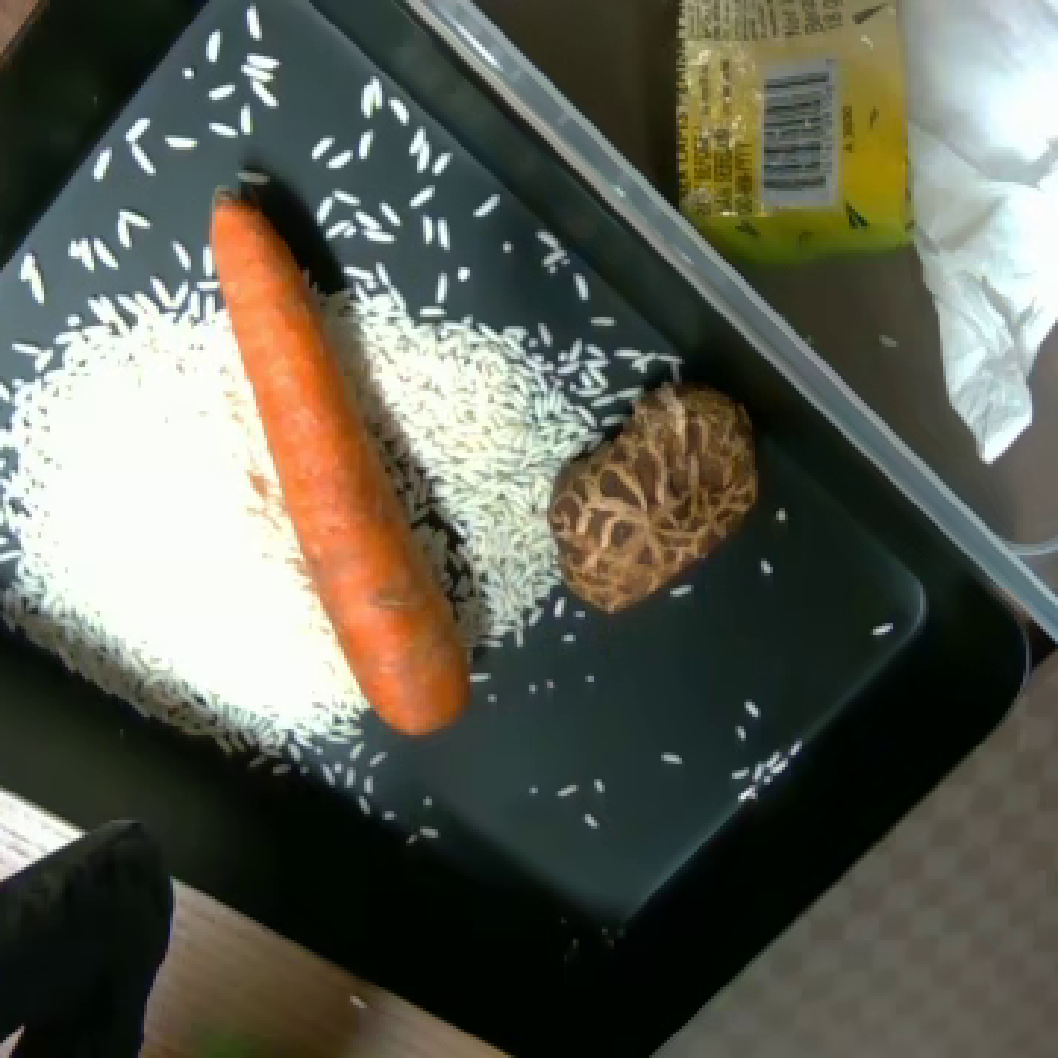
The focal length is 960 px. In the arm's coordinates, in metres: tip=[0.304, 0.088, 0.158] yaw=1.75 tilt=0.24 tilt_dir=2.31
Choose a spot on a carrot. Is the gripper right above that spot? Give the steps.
Carrot: pixel (389, 612)
Spot straight below the gripper: (488, 456)
Gap right in the picture ≈ -0.026 m
Gap up in the picture ≈ -0.032 m
Picture right, in the arm's axes = (cos(yaw), sin(yaw)) = (cos(1.75), sin(1.75)) = (-0.178, 0.984)
Picture up, in the arm's axes = (-sin(yaw), cos(yaw)) = (-0.984, -0.178)
Move = gap right * picture right + gap up * picture up = -0.026 * (-0.178, 0.984) + (-0.032) * (-0.984, -0.178) = (0.036, -0.020) m
New position = tip + move = (0.304, 0.088) + (0.036, -0.020) = (0.340, 0.068) m
Distance to move = sqrt(0.036^2 + (-0.020)^2) = 0.041 m
Lined up (within 0.02 m)? 0.041 >= 0.02, so no
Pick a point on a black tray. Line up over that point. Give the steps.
Black tray: pixel (559, 930)
Spot straight below the gripper: (488, 456)
Gap right in the picture ≈ 0.019 m
Gap up in the picture ≈ -0.161 m
Picture right, in the arm's axes = (cos(yaw), sin(yaw)) = (cos(1.75), sin(1.75)) = (-0.178, 0.984)
Picture up, in the arm's axes = (-sin(yaw), cos(yaw)) = (-0.984, -0.178)
Move = gap right * picture right + gap up * picture up = 0.019 * (-0.178, 0.984) + (-0.161) * (-0.984, -0.178) = (0.155, 0.047) m
New position = tip + move = (0.304, 0.088) + (0.155, 0.047) = (0.459, 0.135) m
Distance to move = sqrt(0.155^2 + 0.047^2) = 0.162 m
Lined up before moving (within 0.02 m)? 0.162 >= 0.02, so no
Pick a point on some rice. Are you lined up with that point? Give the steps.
Rice: pixel (160, 592)
Spot straight below the gripper: (488, 456)
Gap right in the picture ≈ -0.085 m
Gap up in the picture ≈ -0.034 m
Picture right, in the arm's axes = (cos(yaw), sin(yaw)) = (cos(1.75), sin(1.75)) = (-0.178, 0.984)
Picture up, in the arm's axes = (-sin(yaw), cos(yaw)) = (-0.984, -0.178)
Move = gap right * picture right + gap up * picture up = -0.085 * (-0.178, 0.984) + (-0.034) * (-0.984, -0.178) = (0.049, -0.078) m
New position = tip + move = (0.304, 0.088) + (0.049, -0.078) = (0.353, 0.010) m
Distance to move = sqrt(0.049^2 + (-0.078)^2) = 0.092 m
Lined up (within 0.02 m)? 0.092 >= 0.02, so no
